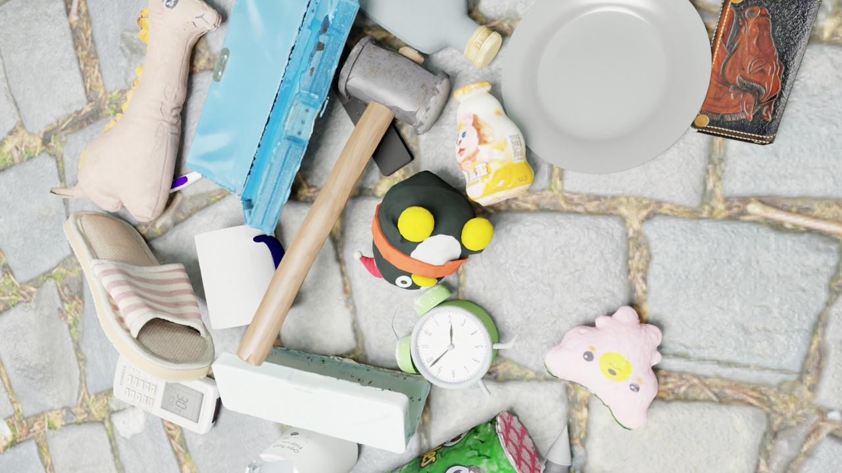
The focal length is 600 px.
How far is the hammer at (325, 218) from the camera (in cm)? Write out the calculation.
Opposite edges: (381, 103), (246, 362)
Physical size parallel to the image plane ~ 27.3 cm
Size in the image = sqrt((381 - 246)**2 + (362 - 103)**2) = 292 px
Distance from the camera = focal length * physical size / size in the image = 600 * 27.3 / 292 = 56.1 cm
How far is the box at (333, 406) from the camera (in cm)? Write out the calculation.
Opposite edges: (211, 365), (420, 417)
Physical size parallel to the image plane ~ 21.5 cm
Size in the image = sqrt((420 - 211)**2 + (417 - 365)**2) = 215 px
Distance from the camera = focal length * physical size / size in the image = 600 * 21.5 / 215 = 60.0 cm
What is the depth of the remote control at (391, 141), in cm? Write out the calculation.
Opposite edges: (339, 59), (402, 168)
Physical size parallel to the image plane ~ 12.7 cm
Size in the image = sqrt((402 - 339)**2 + (168 - 59)**2) = 126 px
Distance from the camera = focal length * physical size / size in the image = 600 * 12.7 / 126 = 60.5 cm
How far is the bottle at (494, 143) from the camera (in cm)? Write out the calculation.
Opposite edges: (469, 83), (504, 200)
Physical size parallel to the image plane ~ 11.1 cm
Size in the image = sqrt((504 - 469)**2 + (200 - 83)**2) = 122 px
Distance from the camera = focal length * physical size / size in the image = 600 * 11.1 / 122 = 54.6 cm
